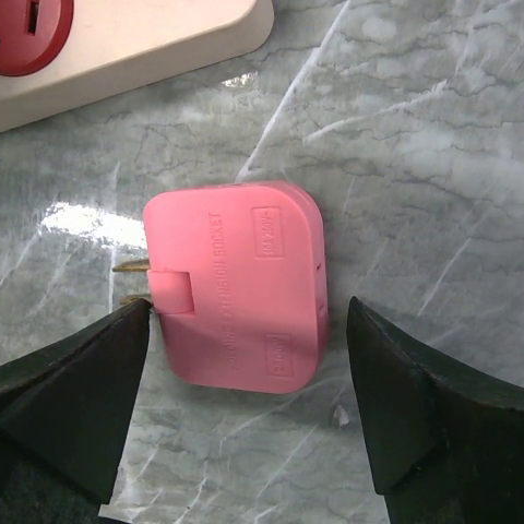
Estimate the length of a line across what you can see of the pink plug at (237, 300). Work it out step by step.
Real size ≈ 6.8 cm
Edge pixels: (230, 184), (244, 389)
Size in the image = √((244 - 230)² + (389 - 184)²) = 205 px
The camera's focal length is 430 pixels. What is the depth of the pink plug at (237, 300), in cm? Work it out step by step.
Distance from the camera = focal length · real size / size in the image = 430 · 6.8 / 205 = 14.3 cm
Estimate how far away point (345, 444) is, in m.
0.163
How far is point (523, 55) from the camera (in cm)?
12.8
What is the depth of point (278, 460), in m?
0.168
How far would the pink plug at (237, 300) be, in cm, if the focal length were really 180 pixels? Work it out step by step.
Distance from the camera = focal length · real size / size in the image = 180 · 6.8 / 205 = 6.0 cm
